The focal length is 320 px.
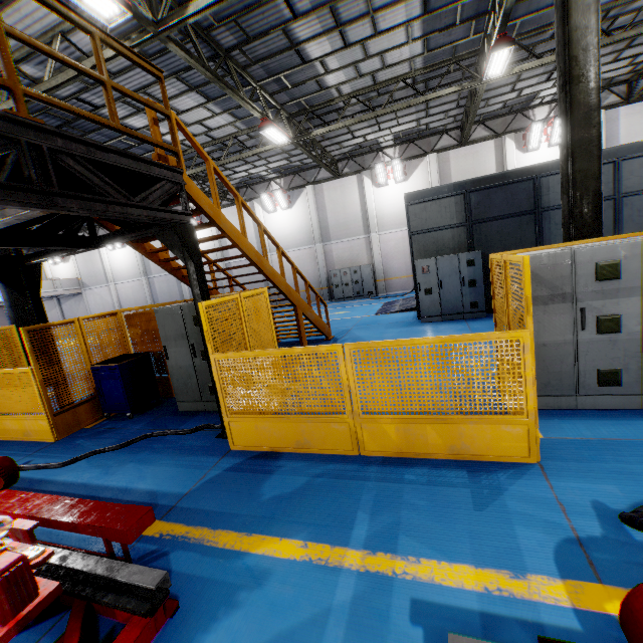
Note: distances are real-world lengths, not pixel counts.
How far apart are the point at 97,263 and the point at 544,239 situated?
33474 millimetres

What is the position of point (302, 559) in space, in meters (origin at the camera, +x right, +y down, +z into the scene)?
(-0.16, 2.08, 2.81)

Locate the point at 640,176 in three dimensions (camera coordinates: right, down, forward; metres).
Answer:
(9.19, -4.18, 9.26)

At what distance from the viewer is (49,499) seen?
324 cm

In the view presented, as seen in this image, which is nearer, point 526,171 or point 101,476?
point 101,476

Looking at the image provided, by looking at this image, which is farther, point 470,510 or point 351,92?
point 351,92

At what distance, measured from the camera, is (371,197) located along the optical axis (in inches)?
809

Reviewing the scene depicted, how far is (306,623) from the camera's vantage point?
2295 mm

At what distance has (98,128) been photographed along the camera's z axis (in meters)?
12.6

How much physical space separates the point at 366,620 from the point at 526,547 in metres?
1.41

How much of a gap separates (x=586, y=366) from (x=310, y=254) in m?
19.8

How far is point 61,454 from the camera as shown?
18.4 feet

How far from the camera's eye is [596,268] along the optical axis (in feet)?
13.2

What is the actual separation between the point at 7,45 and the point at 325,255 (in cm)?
2001

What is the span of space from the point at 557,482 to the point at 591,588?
111 centimetres

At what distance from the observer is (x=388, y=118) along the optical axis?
15961 millimetres

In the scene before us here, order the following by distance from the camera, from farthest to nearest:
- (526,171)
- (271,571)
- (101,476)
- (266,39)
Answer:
(526,171) → (266,39) → (101,476) → (271,571)

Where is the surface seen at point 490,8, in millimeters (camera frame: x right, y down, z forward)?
(5006, -9255, 9508)

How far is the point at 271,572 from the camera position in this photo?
2.74 metres

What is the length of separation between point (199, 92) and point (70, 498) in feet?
42.0

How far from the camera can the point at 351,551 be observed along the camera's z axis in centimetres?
281

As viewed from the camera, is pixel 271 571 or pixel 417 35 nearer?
pixel 271 571

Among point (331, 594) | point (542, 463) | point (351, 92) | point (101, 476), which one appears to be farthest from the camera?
point (351, 92)
